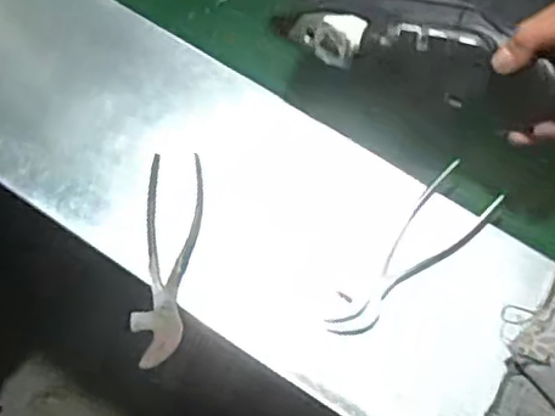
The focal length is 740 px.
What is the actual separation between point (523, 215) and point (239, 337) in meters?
0.300

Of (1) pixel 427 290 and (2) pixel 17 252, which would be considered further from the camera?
(2) pixel 17 252

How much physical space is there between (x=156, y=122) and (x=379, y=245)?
25.0 cm

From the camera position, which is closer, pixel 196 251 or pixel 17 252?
pixel 196 251

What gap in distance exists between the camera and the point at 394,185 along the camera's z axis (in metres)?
0.693

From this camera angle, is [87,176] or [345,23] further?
[87,176]

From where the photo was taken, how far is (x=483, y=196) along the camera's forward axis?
706mm

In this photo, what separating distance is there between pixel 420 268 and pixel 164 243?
0.235 m

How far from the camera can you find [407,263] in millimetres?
656

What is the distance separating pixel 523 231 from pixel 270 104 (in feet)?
0.910

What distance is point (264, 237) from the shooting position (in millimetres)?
674

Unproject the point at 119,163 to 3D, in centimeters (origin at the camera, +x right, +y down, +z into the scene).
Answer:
(-15.1, -4.3, 71.9)

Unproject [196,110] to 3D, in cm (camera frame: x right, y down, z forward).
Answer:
(-7.9, -9.6, 72.9)

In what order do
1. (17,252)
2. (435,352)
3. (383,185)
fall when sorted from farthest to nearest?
(17,252) → (383,185) → (435,352)

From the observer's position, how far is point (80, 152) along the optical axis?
0.728 meters

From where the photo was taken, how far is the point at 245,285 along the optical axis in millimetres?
653

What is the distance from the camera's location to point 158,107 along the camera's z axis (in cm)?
73.7

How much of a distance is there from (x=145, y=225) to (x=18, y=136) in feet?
0.526

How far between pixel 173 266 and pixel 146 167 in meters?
0.105

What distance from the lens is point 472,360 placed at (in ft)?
2.053

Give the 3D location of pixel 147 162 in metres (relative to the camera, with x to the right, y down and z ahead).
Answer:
(-0.123, -0.044, 0.714)

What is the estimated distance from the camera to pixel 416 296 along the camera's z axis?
0.648 metres

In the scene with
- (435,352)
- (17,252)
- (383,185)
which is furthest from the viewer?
(17,252)
